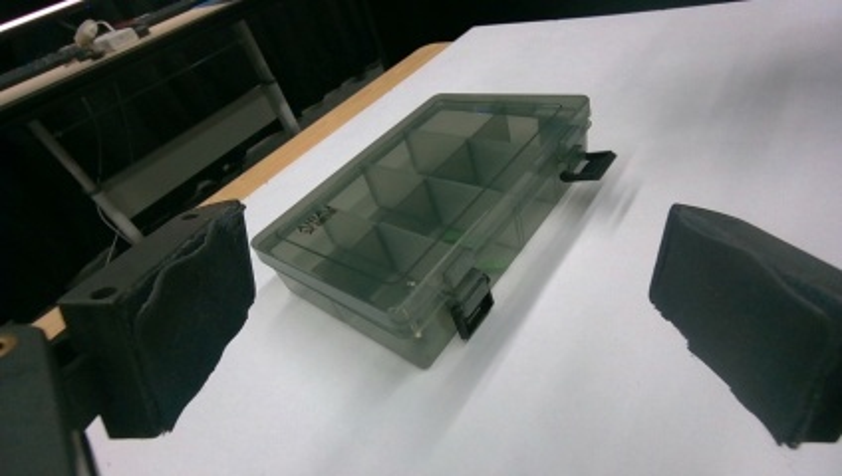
Operator: Estimate the box @ x=394, y=248's real width, not how big it looks in the image.
Robot: 0.206 metres
